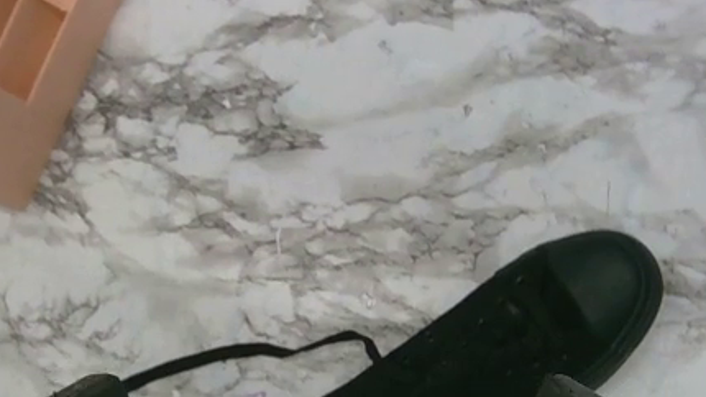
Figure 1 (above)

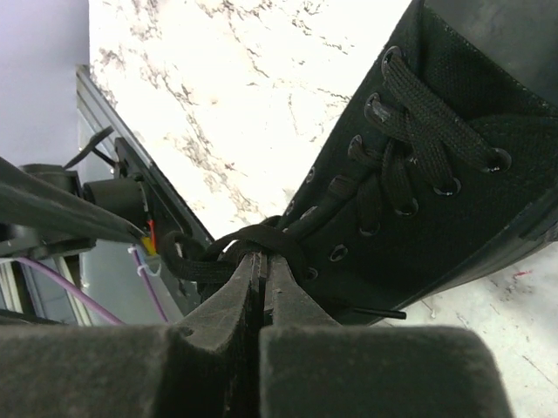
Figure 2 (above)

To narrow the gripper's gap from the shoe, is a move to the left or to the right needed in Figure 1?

right

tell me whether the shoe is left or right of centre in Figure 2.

right

